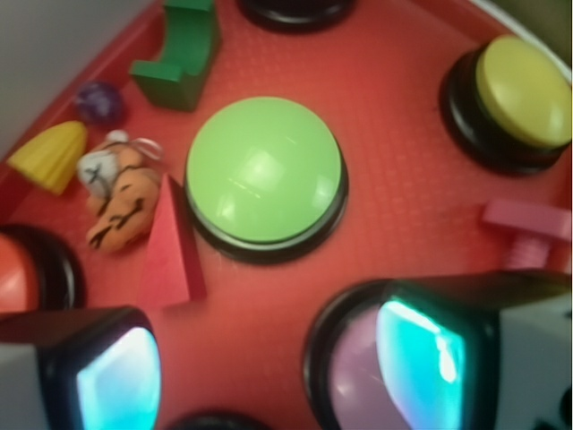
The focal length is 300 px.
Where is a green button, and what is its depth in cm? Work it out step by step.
Pixel: (265, 165)
Endpoints: (196, 136), (331, 203)
Size in pixels = sqrt((331 - 196)^2 + (203 - 136)^2) = 151 px
Real size: about 6.9 cm
Depth = focal length * real size / size in pixels = 300 * 6.9 / 151 = 13.7 cm
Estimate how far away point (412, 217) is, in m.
0.161
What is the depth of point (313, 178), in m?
0.130
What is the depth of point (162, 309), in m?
0.153
